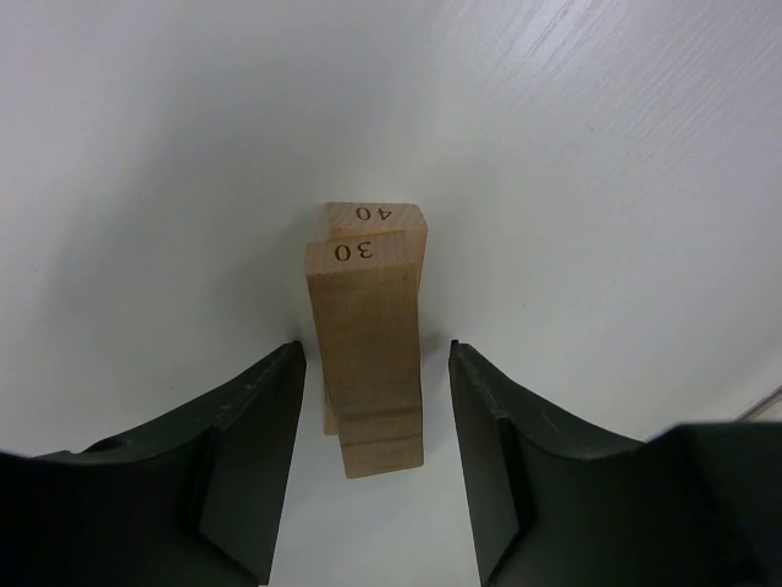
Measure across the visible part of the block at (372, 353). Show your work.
True size ≈ 2.5 cm
Edges: (323, 362), (419, 346)
Apparent size = √((419 − 323)² + (362 − 346)²) = 97 px
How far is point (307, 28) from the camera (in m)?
0.10
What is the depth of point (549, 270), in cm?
14.8
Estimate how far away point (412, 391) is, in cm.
13.1
